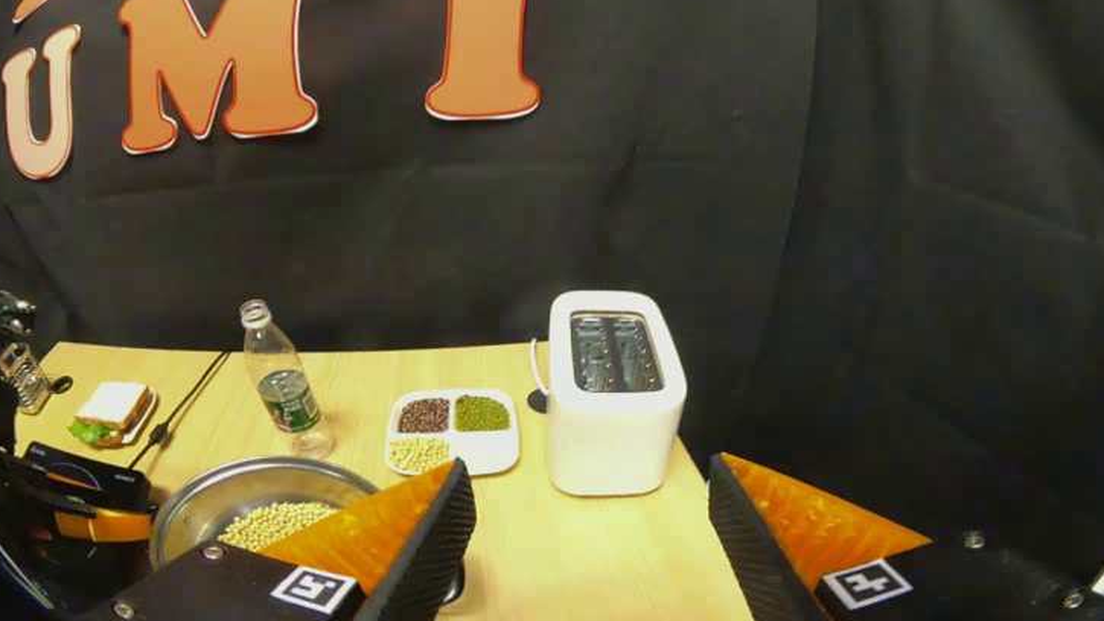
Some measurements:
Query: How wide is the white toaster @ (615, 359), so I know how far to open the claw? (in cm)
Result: 11.7 centimetres
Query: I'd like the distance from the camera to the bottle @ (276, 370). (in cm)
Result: 39.5 centimetres
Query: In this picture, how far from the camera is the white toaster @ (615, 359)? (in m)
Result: 0.442 metres
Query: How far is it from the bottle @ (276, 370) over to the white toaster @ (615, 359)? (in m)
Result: 0.340 metres
